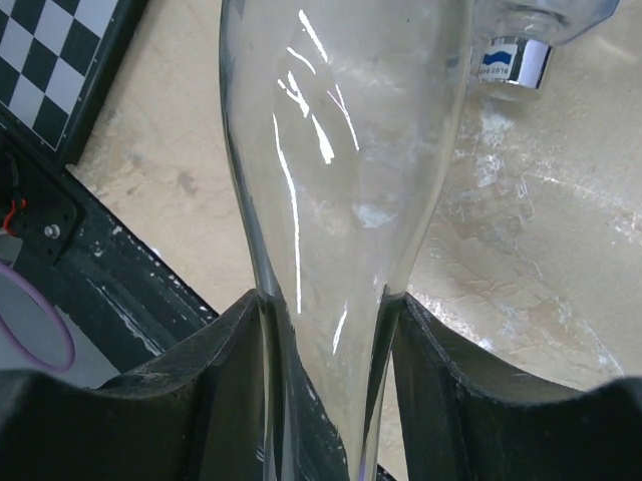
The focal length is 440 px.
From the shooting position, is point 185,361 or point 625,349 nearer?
point 185,361

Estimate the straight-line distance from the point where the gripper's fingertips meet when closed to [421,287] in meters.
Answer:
0.162

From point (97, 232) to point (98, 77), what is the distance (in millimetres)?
135

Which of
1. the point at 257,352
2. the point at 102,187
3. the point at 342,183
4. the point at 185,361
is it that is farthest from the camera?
the point at 102,187

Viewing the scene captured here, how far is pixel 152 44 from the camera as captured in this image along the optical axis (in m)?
0.365

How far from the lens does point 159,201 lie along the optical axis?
0.376 metres

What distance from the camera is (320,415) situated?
129 millimetres

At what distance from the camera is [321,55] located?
13.3cm

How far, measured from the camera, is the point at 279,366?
0.130 m

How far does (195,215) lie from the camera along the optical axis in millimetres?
363

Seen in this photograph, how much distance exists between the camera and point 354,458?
0.418ft

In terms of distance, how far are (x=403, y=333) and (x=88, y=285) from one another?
1.219 ft

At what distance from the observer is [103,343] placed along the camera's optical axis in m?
0.404

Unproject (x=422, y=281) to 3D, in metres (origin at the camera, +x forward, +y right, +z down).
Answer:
(0.295, 0.069, 0.028)

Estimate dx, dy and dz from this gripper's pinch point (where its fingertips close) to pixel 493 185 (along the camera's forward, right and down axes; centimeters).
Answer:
(12.5, 10.6, -6.3)

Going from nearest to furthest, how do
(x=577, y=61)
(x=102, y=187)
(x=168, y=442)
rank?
(x=168, y=442)
(x=577, y=61)
(x=102, y=187)

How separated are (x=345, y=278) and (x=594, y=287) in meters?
0.197

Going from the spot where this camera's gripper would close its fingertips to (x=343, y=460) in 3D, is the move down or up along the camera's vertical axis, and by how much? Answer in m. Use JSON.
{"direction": "down", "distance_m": 0.037}

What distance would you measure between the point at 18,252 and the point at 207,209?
0.227 m

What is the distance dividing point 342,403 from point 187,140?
290mm

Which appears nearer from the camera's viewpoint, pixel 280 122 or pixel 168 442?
pixel 168 442

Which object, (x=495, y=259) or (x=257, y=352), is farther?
(x=495, y=259)

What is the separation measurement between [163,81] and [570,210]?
32.1 centimetres

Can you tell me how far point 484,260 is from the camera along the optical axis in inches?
10.96

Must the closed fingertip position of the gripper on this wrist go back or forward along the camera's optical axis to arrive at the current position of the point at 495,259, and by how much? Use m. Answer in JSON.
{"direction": "forward", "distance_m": 0.128}

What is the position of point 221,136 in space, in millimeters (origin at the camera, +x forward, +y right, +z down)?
(347, -79, -82)

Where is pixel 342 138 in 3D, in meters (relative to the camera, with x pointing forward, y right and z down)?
(0.135, 0.007, -0.031)
